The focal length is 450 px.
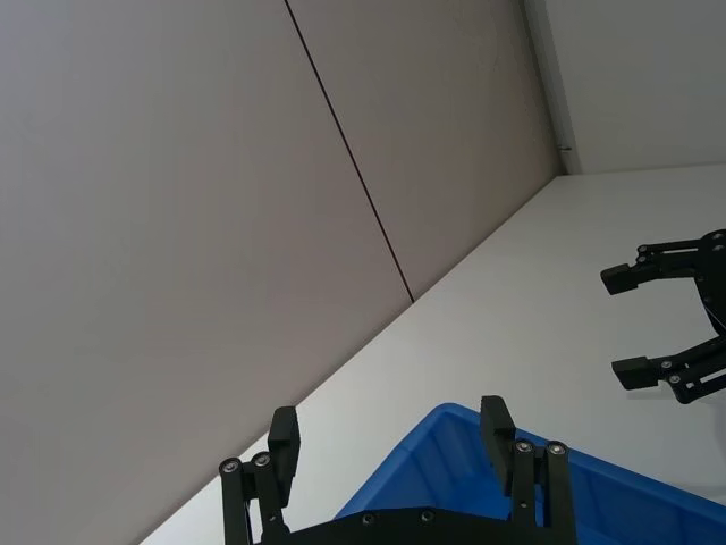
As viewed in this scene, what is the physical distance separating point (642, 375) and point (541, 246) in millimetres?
417

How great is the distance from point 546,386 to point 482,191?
0.383 metres

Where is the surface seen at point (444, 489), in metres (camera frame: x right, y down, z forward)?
(0.063, 0.177, 0.352)

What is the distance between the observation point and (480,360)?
19.30 inches

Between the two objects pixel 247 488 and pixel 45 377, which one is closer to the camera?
pixel 247 488

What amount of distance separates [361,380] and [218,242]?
0.760ft

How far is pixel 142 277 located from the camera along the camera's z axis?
1.426 ft

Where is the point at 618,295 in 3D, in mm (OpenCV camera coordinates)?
(281, 33, 491)

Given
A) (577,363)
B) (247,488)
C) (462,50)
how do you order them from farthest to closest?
(462,50) → (577,363) → (247,488)

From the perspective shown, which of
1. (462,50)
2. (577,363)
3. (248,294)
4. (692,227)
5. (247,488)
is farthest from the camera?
(462,50)

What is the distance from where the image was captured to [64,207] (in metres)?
0.393

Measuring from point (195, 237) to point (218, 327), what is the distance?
10.0 cm

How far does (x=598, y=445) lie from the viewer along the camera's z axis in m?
0.351

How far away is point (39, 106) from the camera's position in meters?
0.377

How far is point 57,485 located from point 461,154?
0.633m

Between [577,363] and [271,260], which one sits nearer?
[577,363]

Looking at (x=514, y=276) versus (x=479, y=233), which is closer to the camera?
(x=514, y=276)

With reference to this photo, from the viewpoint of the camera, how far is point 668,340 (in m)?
0.413

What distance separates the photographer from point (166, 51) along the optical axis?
432 mm

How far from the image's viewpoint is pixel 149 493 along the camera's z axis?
453 millimetres

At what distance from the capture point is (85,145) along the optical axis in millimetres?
398

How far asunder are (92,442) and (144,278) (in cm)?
16.0

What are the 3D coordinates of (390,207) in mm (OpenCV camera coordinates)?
(36, -81, 616)
